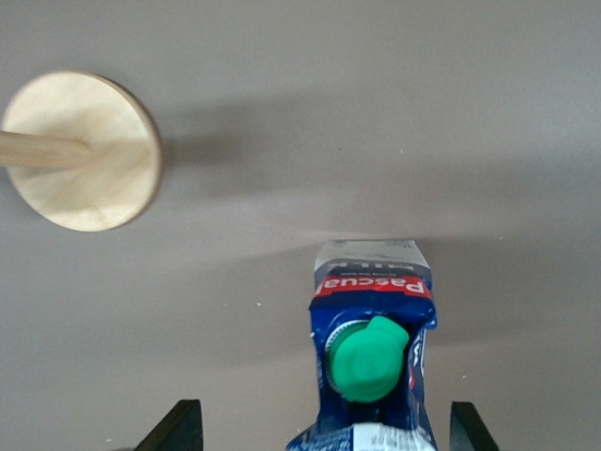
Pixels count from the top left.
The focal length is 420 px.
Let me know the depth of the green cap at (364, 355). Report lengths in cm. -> 16.5
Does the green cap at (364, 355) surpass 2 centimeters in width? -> yes
